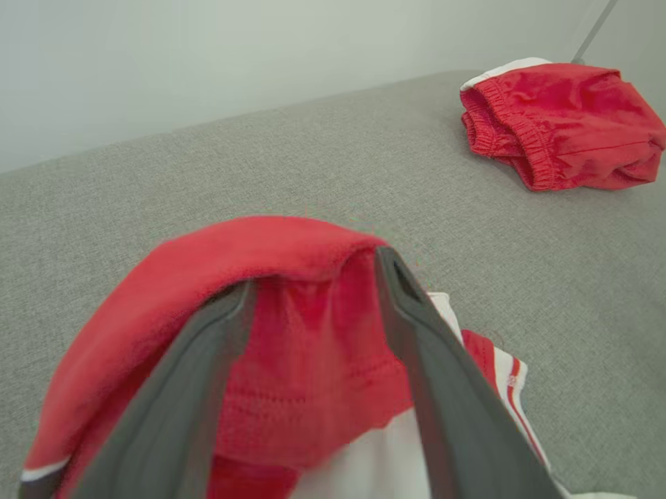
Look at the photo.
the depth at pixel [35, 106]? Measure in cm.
around 29.5 centimeters
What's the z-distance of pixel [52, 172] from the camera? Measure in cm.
around 21.0 centimeters
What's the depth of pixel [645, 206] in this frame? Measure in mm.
around 316 millimeters
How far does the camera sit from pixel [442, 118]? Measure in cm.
around 33.9 centimeters
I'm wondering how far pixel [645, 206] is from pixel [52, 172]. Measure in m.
around 0.489 meters
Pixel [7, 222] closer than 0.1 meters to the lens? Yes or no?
no
